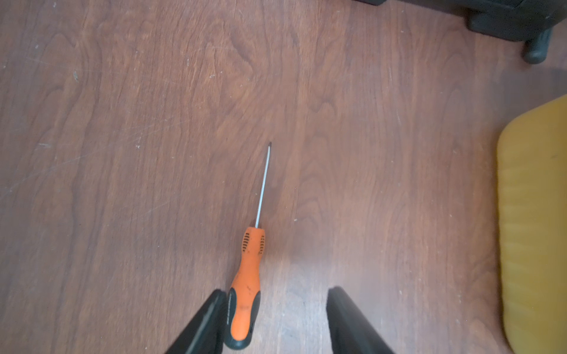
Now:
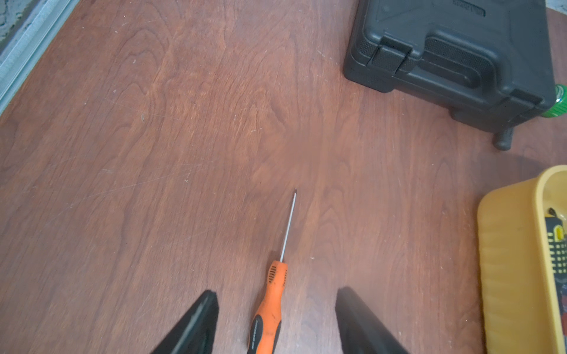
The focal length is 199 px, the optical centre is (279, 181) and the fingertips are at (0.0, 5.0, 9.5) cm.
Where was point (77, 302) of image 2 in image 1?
[37, 291]
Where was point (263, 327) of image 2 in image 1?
[237, 300]
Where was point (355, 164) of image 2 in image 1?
[342, 103]
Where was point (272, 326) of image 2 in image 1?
[247, 299]
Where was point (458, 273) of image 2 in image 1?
[470, 220]
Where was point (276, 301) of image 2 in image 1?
[251, 270]
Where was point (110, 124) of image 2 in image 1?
[38, 88]
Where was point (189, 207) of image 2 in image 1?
[145, 177]
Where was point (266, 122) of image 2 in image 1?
[227, 63]
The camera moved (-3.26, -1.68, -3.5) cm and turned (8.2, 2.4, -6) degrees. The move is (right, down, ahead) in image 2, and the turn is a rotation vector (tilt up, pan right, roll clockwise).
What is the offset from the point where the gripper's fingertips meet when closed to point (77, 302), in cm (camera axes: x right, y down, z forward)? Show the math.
Same point in image 1: (37, 291)
Lens distortion: small
With the camera's turn undone = (37, 291) rotated by (-8.2, -2.4, 6) degrees = (-22, 308)
Shift in x = -22 - 77 = -99 px
Pixels from centre = -22 - 279 = -301 px
Depth = (focal length * move right - pixels from centre * move ahead) / shift = (199 * (-3.26) - (-301) * (-3.5)) / (-99) = (-648.74 - 1053.5) / (-99) = -1702.24 / (-99) = 17.2 cm
Right of the camera: about -17.5 cm
Down from the camera: about 9.8 cm
Offset = (right, down, depth) - fingertips = (-17.5, 9.8, 17.2) - (0.0, 5.0, 9.5) = (-17.5, 4.8, 7.7) cm
Between the fingers? no
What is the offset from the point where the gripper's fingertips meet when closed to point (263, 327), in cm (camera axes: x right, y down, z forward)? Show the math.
Same point in image 1: (237, 300)
Lens distortion: small
With the camera's turn undone = (237, 300) rotated by (-8.2, -2.4, 6) degrees = (208, 338)
Shift in x = 208 - 263 = -55 px
Pixels from centre = 208 - 279 = -71 px
Depth = (focal length * move right - pixels from centre * move ahead) / shift = (199 * (-3.26) - (-71) * (-3.5)) / (-55) = (-648.74 - 248.5) / (-55) = -897.24 / (-55) = 16.3 cm
Right of the camera: about -1.3 cm
Down from the camera: about 11.2 cm
Offset = (right, down, depth) - fingertips = (-1.3, 11.2, 16.3) - (0.0, 5.0, 9.5) = (-1.3, 6.2, 6.8) cm
Between the fingers? no
